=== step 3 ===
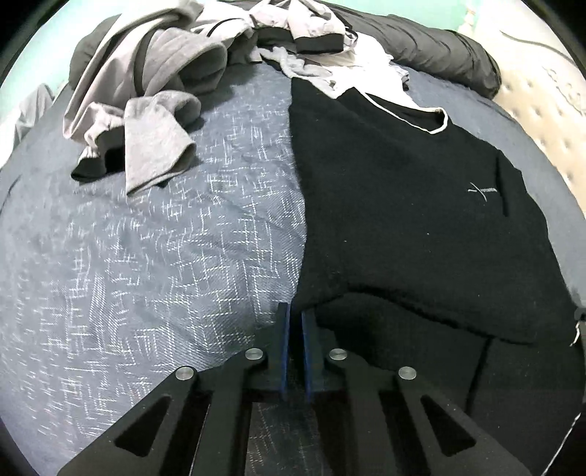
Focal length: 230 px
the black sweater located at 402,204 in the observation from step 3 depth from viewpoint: 15.5 centimeters
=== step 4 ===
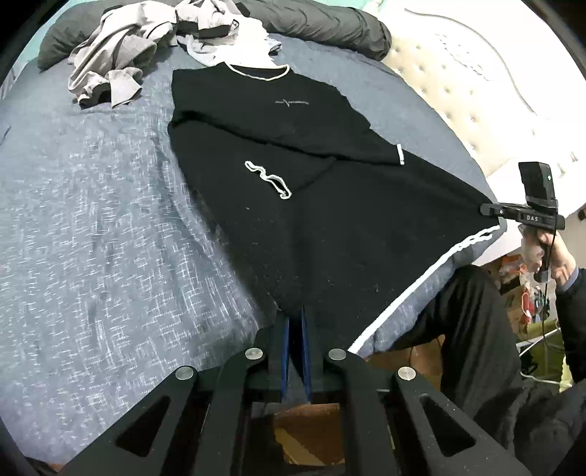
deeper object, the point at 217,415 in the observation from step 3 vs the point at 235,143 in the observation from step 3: The point at 235,143 in the observation from step 3
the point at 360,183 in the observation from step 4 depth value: 33.3 centimeters
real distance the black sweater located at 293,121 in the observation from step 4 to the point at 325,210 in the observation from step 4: 19.6 centimeters
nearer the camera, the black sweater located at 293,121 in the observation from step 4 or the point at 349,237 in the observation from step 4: The point at 349,237 in the observation from step 4
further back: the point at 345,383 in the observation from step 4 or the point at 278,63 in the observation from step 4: The point at 278,63 in the observation from step 4
